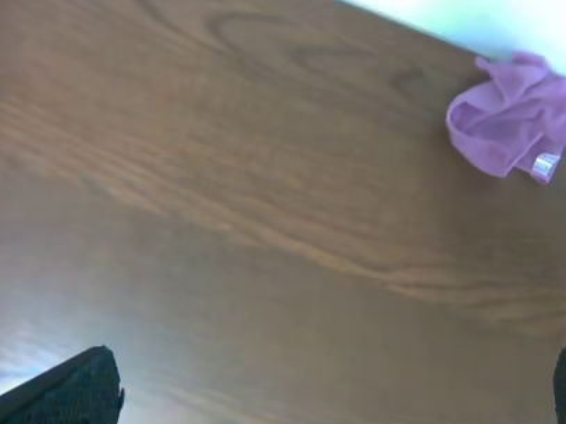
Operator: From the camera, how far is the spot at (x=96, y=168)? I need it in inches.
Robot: I'd estimate 19.8 inches.
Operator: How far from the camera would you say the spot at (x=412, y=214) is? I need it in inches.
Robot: Maybe 20.7 inches.
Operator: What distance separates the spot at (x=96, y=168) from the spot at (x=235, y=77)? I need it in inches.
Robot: They're about 7.4 inches apart.
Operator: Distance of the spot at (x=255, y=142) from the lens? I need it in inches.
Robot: Roughly 20.8 inches from the viewpoint.
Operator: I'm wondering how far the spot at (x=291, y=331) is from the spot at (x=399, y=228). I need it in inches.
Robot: It comes to 6.8 inches.
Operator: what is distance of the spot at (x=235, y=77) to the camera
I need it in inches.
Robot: Around 21.6 inches.
